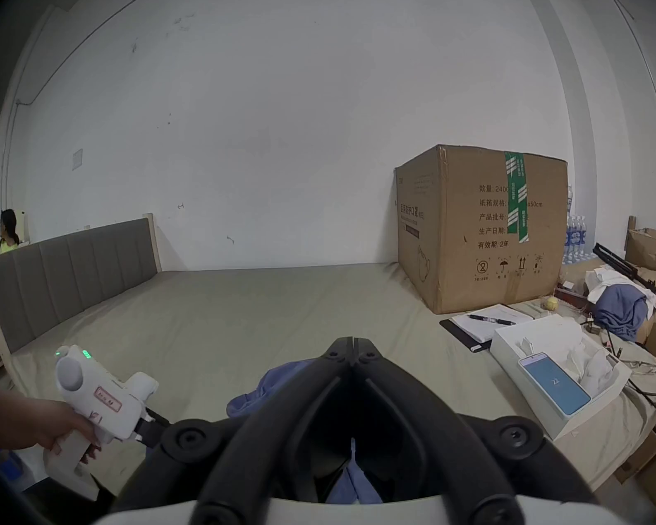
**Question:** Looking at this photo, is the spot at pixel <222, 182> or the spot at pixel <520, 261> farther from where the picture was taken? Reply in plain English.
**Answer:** The spot at pixel <222, 182> is further away.

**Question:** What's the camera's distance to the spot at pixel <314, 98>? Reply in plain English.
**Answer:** It's 104.2 centimetres away.

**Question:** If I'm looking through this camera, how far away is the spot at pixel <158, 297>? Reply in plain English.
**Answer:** About 90.5 centimetres from the camera.

